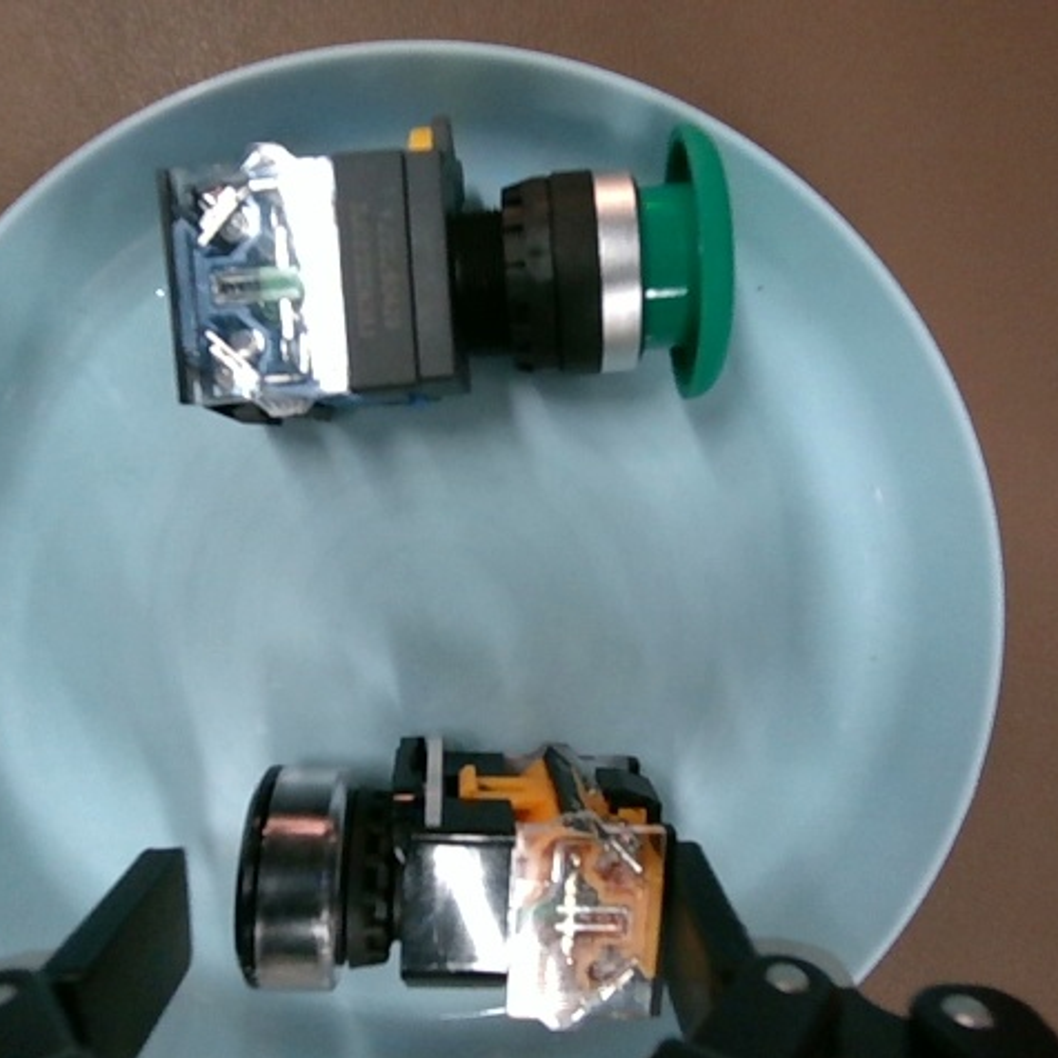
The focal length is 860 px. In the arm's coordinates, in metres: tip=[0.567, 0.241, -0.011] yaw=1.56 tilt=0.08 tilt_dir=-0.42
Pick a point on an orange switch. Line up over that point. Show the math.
Orange switch: pixel (454, 892)
Where the gripper would land: (426, 868)
Offset right in the image ≈ 0.008 m
Offset up in the image ≈ 0.013 m (measured parallel to the ground, though from here the point appears below the landing spot)
Image right, in the arm's axes = (cos(yaw), sin(yaw)) = (cos(1.56), sin(1.56)) = (0.011, 1.000)
Image up, in the arm's axes = (-sin(yaw), cos(yaw)) = (-1.000, 0.011)
Move = offset right × image right + offset up × image up = 0.008 × (0.011, 1.000) + 0.013 × (-1.000, 0.011) = (-0.013, 0.008) m
Goal = tip + move = (0.567, 0.241) + (-0.013, 0.008) = (0.554, 0.249) m
Distance to move = √((-0.013)² + 0.008²) = 0.015 m
Lined up to begin with (within 0.02 m)? 0.015 < 0.02, so yes
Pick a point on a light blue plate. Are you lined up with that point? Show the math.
Light blue plate: pixel (32, 603)
Where the gripper would land: (426, 868)
Offset right in the image ≈ -0.069 m
Offset up in the image ≈ 0.054 m
Image right, in the arm's axes = (cos(yaw), sin(yaw)) = (cos(1.56), sin(1.56)) = (0.011, 1.000)
Image up, in the arm's axes = (-sin(yaw), cos(yaw)) = (-1.000, 0.011)
Move = offset right × image right + offset up × image up = -0.069 × (0.011, 1.000) + 0.054 × (-1.000, 0.011) = (-0.055, -0.068) m
Goal = tip + move = (0.567, 0.241) + (-0.055, -0.068) = (0.512, 0.173) m
Distance to move = √((-0.055)² + (-0.068)²) = 0.087 m
Lined up (within 0.02 m)? 0.087 ≥ 0.02, so no
